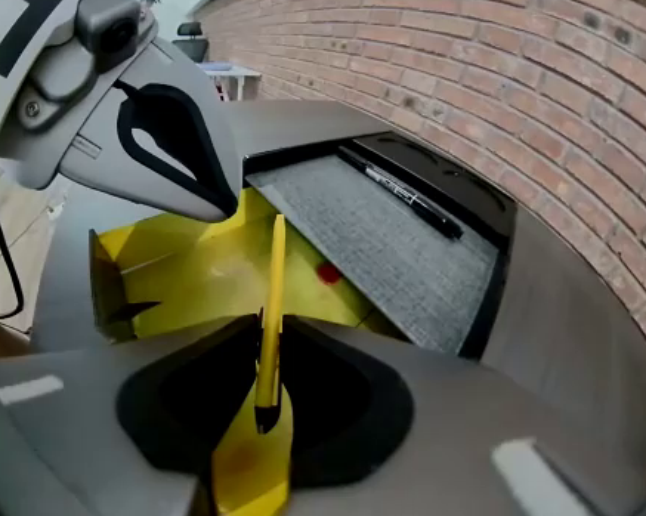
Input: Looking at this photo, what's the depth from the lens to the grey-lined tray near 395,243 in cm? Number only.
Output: 16.3
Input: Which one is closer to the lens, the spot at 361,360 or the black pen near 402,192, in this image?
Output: spot at 361,360
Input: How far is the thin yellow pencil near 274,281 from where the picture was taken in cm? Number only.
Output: 12.0
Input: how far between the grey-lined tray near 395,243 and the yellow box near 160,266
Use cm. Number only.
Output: 19.0
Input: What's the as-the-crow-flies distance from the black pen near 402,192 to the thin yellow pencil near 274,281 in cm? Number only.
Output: 14.4
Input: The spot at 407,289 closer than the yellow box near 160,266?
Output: Yes
